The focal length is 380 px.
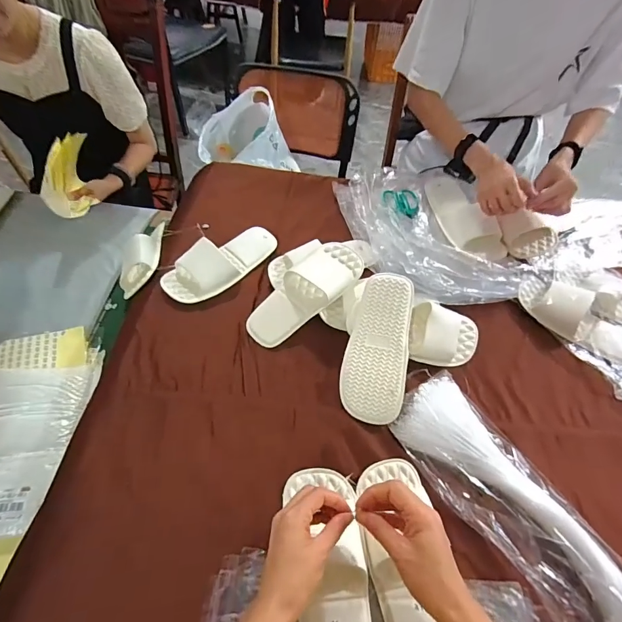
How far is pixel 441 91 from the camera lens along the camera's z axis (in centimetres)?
85.4

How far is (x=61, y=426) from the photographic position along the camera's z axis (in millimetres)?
632

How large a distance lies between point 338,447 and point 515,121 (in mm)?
894

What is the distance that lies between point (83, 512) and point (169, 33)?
7.370 ft

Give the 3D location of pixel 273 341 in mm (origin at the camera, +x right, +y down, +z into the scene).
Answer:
(-64, 53, 661)

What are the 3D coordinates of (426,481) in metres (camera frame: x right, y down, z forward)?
(0.166, 0.244, 0.547)

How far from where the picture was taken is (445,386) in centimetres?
61.5

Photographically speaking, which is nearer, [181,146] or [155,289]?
[155,289]

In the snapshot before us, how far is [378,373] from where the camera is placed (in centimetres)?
59.5

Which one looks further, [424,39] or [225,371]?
[424,39]

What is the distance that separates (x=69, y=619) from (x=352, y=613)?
1.103 feet

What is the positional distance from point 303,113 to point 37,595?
2.79 meters

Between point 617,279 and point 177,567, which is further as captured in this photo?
point 617,279

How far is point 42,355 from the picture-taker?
2.328ft

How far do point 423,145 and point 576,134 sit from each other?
34.4cm

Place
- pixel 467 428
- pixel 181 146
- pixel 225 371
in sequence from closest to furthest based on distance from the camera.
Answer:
pixel 467 428 → pixel 225 371 → pixel 181 146

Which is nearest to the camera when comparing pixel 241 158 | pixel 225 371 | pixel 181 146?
pixel 225 371

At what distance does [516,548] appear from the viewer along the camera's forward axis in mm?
495

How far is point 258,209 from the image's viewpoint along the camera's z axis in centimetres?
89.7

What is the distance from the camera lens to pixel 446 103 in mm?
861

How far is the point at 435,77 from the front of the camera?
842mm

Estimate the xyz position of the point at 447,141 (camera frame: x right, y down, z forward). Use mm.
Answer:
(304, -379, 852)

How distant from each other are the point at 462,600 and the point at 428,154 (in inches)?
37.68
